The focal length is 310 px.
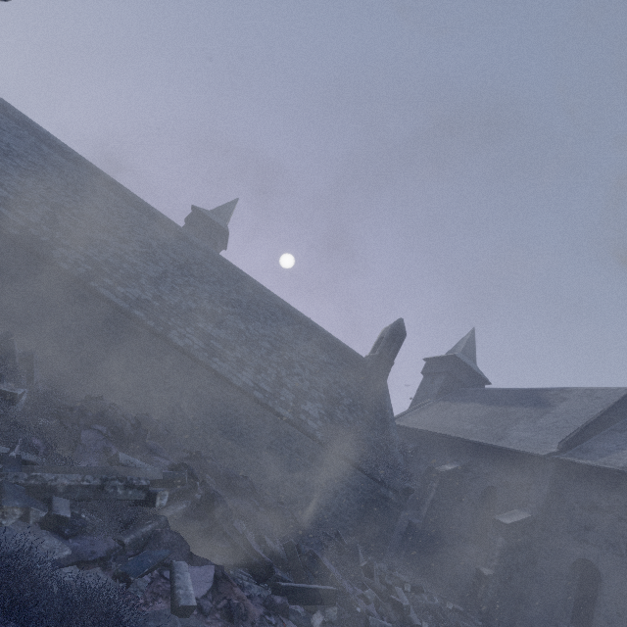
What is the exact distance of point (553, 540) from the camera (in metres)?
11.7

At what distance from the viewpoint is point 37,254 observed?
11094 millimetres

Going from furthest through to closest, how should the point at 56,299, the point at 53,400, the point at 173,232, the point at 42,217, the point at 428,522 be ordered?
the point at 173,232
the point at 428,522
the point at 42,217
the point at 56,299
the point at 53,400

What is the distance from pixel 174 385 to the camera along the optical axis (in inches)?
458

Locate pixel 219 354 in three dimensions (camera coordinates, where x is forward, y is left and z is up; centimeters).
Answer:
(1284, 383, -167)

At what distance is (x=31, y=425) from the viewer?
205 inches

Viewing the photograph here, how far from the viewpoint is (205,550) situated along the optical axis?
491cm

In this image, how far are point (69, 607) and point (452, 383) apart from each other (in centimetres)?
2899

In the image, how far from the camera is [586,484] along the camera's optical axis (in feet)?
38.9

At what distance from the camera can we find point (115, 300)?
1157 cm

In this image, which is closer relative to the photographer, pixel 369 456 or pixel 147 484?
pixel 147 484

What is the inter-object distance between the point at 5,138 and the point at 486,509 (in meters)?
29.3

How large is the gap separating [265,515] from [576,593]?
36.7ft

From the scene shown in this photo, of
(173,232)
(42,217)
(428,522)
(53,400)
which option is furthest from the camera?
(173,232)

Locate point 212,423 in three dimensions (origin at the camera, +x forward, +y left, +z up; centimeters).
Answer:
(1172, 379, -412)

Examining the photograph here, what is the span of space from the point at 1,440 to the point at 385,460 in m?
13.3

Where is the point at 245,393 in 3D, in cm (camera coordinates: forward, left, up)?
(1216, 264, -310)

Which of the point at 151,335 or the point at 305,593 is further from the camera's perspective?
the point at 151,335

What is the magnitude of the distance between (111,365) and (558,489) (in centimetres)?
1784

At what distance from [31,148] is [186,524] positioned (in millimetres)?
20866

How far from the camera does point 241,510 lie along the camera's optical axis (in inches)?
274

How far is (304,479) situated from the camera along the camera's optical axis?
12.3 meters

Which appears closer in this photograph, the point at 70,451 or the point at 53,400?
the point at 70,451
